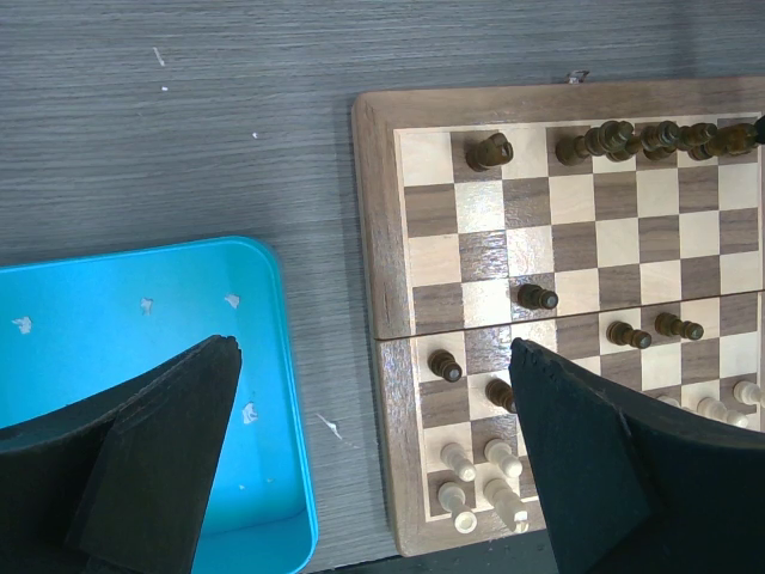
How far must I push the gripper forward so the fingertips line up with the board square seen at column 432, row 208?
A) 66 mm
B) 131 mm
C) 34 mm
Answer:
B
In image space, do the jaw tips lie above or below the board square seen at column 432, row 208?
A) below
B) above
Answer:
A
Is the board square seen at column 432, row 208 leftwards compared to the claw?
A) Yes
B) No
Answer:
B
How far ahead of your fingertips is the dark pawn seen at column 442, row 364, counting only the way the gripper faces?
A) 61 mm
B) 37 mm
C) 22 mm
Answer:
A
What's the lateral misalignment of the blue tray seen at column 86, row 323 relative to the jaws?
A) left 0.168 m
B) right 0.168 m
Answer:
A
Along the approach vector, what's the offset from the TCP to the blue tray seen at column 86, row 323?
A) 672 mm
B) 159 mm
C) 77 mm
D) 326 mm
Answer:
C
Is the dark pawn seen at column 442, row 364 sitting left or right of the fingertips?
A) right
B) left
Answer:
A
